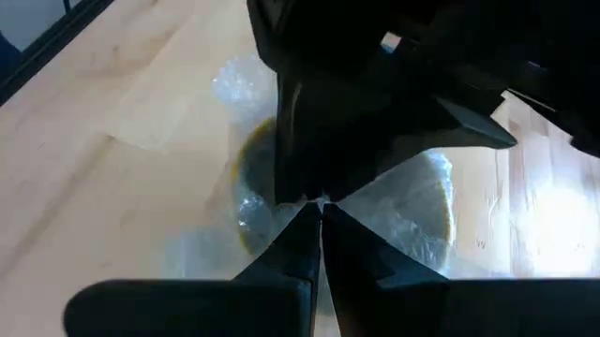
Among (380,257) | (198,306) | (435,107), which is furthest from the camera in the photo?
(435,107)

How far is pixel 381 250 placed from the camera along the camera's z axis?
0.071 metres

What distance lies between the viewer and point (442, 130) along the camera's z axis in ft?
0.333

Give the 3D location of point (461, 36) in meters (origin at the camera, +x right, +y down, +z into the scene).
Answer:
(0.038, -0.031, 0.071)

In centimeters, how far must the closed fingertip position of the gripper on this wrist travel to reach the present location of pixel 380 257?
4.2

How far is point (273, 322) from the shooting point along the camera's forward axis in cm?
3.7

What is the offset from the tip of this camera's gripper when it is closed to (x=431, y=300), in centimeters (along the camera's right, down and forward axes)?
(0.6, -0.2, -7.1)

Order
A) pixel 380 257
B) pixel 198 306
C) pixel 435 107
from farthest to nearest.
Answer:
1. pixel 435 107
2. pixel 380 257
3. pixel 198 306

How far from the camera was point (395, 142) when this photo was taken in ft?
0.348

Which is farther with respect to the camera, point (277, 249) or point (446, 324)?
point (277, 249)

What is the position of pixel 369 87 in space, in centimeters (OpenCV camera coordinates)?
(2.0, -2.4, 8.7)

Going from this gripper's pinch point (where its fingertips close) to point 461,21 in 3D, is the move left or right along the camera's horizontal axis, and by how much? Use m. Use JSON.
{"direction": "right", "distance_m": 0.027}

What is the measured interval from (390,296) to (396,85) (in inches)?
2.34

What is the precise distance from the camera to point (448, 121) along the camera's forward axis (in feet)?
0.326

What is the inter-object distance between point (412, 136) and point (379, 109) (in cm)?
1.8

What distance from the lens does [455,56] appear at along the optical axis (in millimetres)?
74

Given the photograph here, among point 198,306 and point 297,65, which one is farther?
point 297,65

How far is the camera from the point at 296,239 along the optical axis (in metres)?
0.076

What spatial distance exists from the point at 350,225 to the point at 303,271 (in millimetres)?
29

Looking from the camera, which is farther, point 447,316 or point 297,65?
point 297,65

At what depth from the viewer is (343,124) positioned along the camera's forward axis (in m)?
0.098

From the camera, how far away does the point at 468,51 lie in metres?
0.073

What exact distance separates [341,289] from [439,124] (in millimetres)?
61

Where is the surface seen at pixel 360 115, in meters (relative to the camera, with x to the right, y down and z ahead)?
(0.019, -0.017, 0.095)

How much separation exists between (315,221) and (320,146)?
0.029 metres
